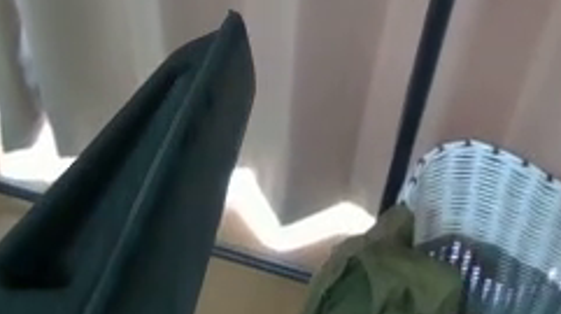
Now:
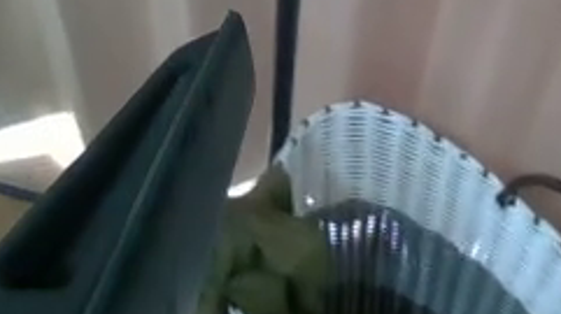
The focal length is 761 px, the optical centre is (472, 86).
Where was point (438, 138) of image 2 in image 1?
[549, 178]
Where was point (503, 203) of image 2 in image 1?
out of view
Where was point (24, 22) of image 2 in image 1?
[125, 51]
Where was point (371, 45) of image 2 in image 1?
[467, 82]
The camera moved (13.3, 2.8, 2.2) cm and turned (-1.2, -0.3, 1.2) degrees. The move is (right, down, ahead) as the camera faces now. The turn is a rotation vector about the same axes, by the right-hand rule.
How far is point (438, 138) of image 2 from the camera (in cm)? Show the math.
In image 1: (549, 178)
Lens distortion: small
With the camera's turn undone = (549, 178) rotated by (1.2, 0.3, -1.2) degrees = (555, 160)
Disparity in x = 555 - 438 = 117 px
Pixels from centre = 555 - 472 = 83 px
Depth = (focal length * move right - pixels from centre * move ahead) / disparity = (761 * 13.3 - 83 * 2.2) / 117 = (10121.3 - 182.6) / 117 = 9938.7 / 117 = 84.9 cm
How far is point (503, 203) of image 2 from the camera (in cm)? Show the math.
In image 1: out of view, so can't triangulate
Depth ~ 82.4 cm
